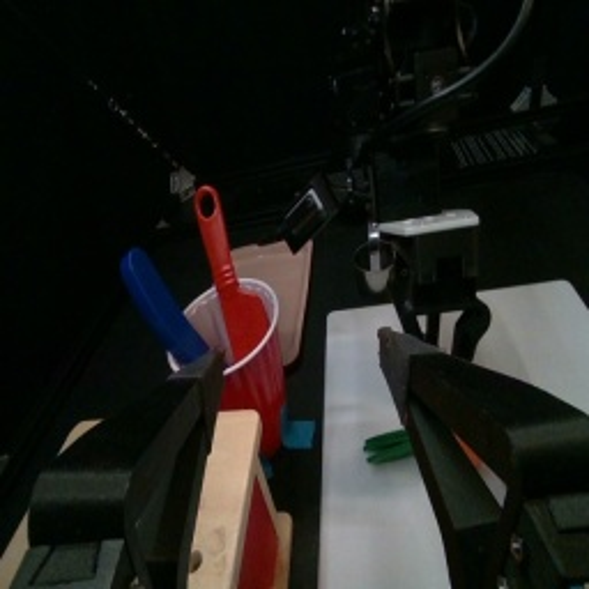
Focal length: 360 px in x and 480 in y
[request] Find the distance between pixel (272, 392) and the camera. Tell me briefly.
[reply] Roughly 12.2 in from the viewpoint.
[request] Depth estimate for pixel (222, 24), please. Answer in a sentence.
[reply] It's about 27.1 in away.
[request] Estimate the camera's range to pixel (116, 277). Tell me briefly.
[reply] 23.5 in, roughly.
[request] Of pixel (470, 419) and pixel (316, 516), which sits deeper in the scene? Answer in a sentence.
[reply] Pixel (316, 516) is the farther one.
[request] Work out how far pixel (265, 26) is from the camera's viewpoint. Answer in a sentence.
[reply] Its depth is about 26.9 in.
[request] Depth to pixel (484, 134), please. Tell me briefly.
[reply] 27.8 in.
